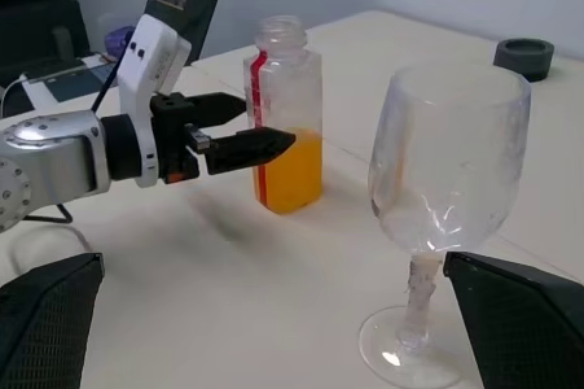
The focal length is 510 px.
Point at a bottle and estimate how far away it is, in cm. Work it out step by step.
Position in the image: (288, 118)
Endpoints: (282, 17), (282, 213)
Apparent span = 213 - 17 = 196 px
True span ~ 15.5 cm
Distance from the camera = focal length * true span / apparent span = 510 * 15.5 / 196 = 40.3 cm
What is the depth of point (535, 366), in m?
0.075
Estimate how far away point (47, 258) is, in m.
0.412
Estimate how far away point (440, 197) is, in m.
0.221
